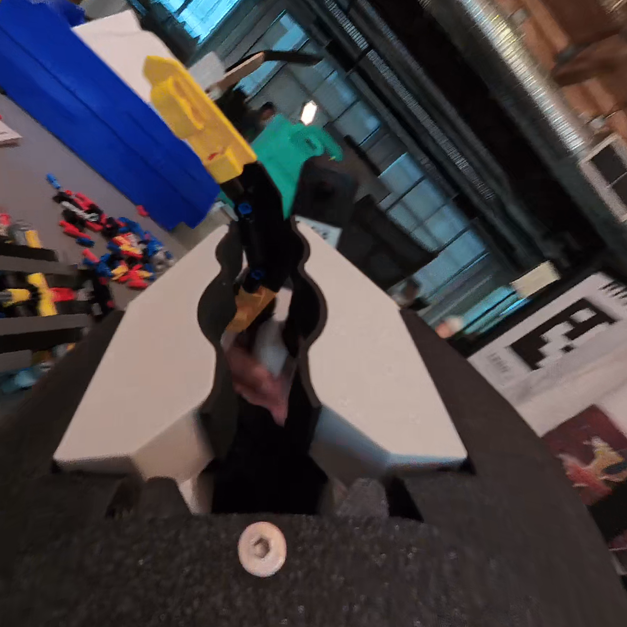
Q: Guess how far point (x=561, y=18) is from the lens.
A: About 3.502 meters.
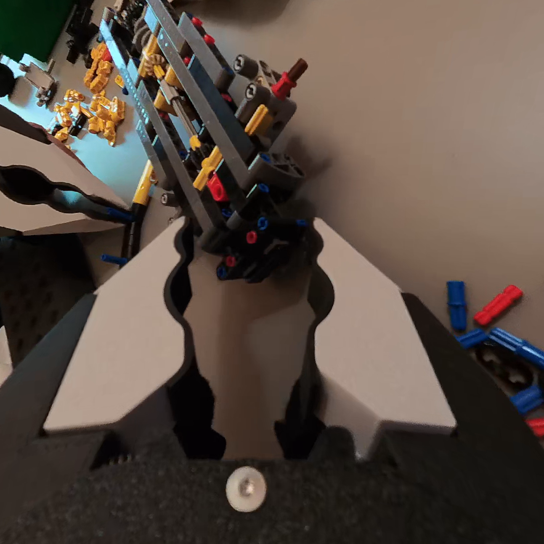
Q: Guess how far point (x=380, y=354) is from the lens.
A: About 0.078 meters.
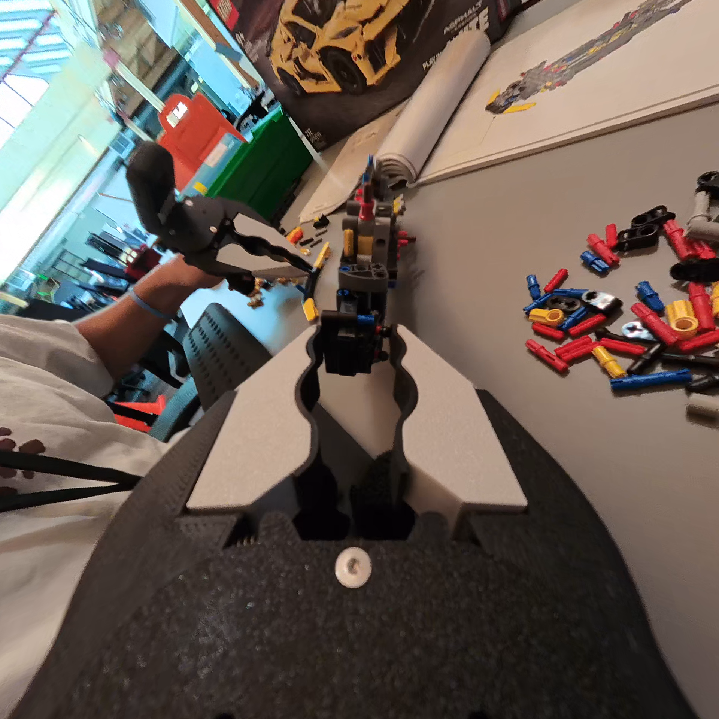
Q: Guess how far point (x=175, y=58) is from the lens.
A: About 4.846 meters.
